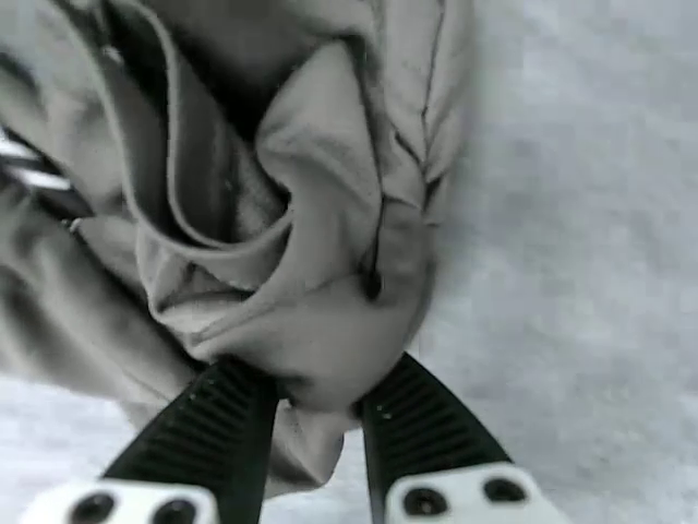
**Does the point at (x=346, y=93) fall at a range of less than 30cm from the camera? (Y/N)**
Y

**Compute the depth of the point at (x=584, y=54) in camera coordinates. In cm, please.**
12.9cm

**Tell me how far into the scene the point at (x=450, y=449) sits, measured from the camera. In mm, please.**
85mm

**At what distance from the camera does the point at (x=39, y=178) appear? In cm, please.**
13.8cm

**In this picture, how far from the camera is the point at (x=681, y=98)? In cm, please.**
13.2cm

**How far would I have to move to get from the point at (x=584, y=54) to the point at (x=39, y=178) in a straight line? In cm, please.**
14.9cm

